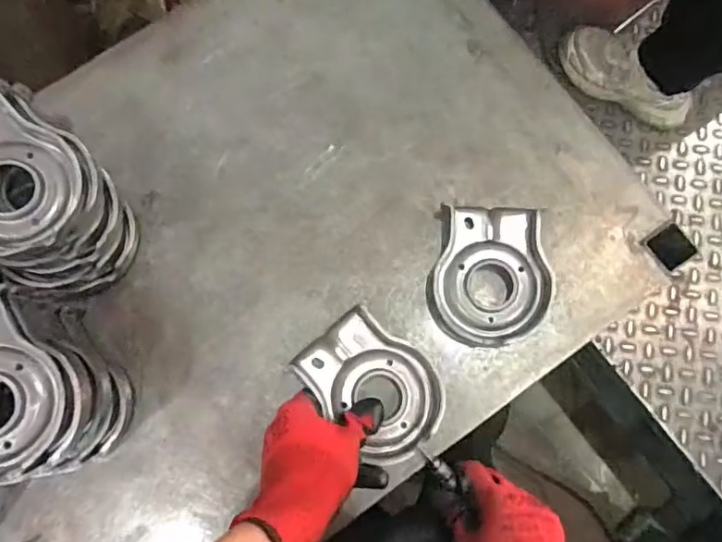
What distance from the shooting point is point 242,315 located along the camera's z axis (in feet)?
1.620

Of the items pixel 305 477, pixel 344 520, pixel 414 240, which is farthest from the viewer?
pixel 414 240

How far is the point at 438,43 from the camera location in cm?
53.7

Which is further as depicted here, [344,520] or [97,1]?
[97,1]

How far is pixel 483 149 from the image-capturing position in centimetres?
51.3

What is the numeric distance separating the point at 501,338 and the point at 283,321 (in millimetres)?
194

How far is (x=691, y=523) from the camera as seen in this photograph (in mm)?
1033

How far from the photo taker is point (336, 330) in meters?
0.475

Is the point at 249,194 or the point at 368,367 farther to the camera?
the point at 249,194

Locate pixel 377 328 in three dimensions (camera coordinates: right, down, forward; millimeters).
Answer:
(15, 50, 469)

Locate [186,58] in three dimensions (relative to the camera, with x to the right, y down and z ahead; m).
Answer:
(-0.174, -0.212, 0.543)

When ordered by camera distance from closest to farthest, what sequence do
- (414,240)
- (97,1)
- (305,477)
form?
(305,477)
(414,240)
(97,1)

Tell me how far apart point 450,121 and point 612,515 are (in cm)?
103.0

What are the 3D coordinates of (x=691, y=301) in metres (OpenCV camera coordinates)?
(0.570, 0.053, 0.913)

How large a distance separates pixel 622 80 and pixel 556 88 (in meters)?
0.488

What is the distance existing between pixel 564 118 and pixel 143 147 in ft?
1.343

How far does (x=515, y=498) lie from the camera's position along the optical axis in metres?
0.411

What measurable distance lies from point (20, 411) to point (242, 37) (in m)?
0.389

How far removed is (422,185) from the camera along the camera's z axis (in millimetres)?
511

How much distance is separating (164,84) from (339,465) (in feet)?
1.329

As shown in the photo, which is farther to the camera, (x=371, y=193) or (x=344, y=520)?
(x=371, y=193)

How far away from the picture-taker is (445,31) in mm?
540

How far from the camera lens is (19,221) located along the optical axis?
412 millimetres
